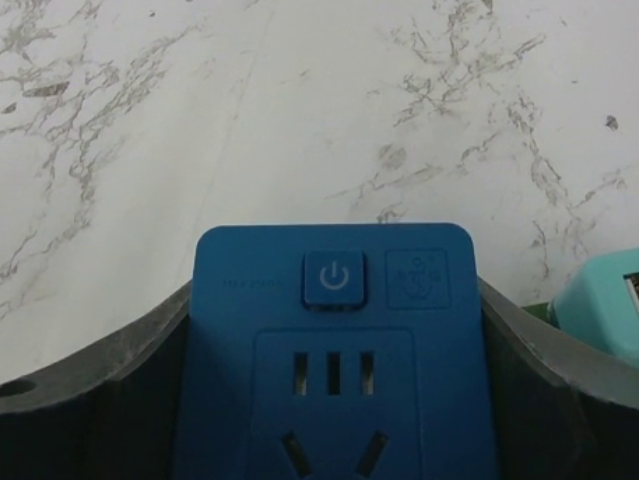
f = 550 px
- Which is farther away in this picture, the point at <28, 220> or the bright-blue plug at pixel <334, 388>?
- Of the point at <28, 220> and the bright-blue plug at pixel <334, 388>, the one farther from the camera is the point at <28, 220>.
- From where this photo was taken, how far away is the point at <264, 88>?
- The camera depth at the point at <264, 88> is 271mm.
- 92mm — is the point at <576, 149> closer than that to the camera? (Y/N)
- N.
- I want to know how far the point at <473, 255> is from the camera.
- The range from the camera to the point at <473, 255> is 112mm.
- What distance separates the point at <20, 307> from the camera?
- The range from the camera to the point at <20, 307> is 246mm.
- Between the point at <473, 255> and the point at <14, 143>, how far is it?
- Straight-line distance, the point at <14, 143> to the point at <473, 255>: 263mm.
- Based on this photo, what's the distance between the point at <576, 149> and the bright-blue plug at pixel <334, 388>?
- The vector from the point at <576, 149> to the bright-blue plug at pixel <334, 388> has a length of 175mm.
